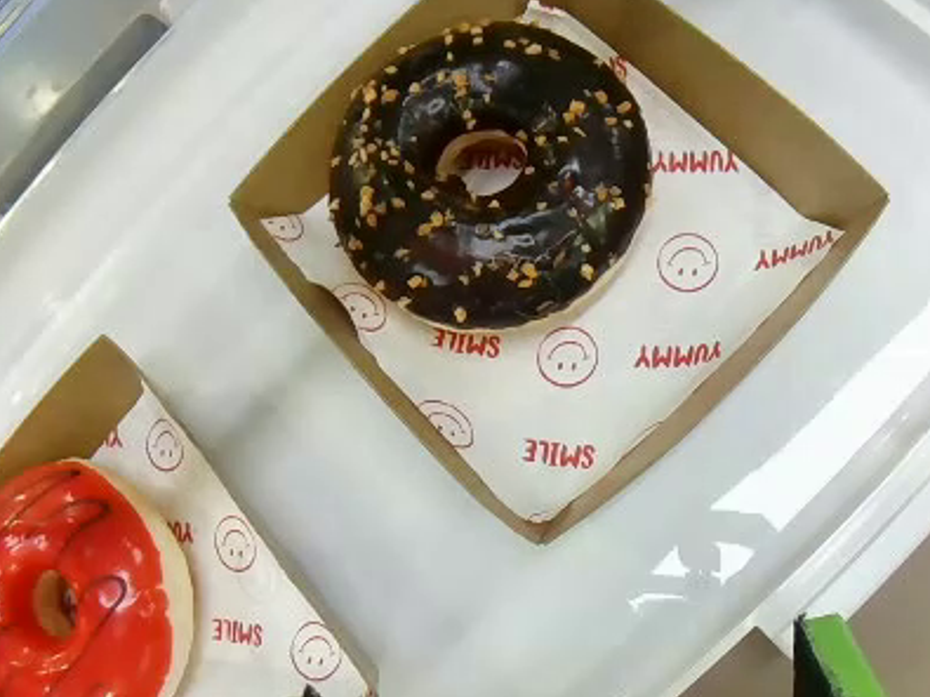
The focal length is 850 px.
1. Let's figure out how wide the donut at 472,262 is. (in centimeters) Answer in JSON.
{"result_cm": 8.9}
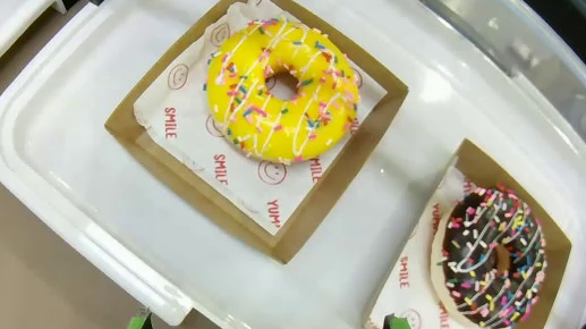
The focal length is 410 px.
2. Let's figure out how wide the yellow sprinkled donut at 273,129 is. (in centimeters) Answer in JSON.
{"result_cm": 9.0}
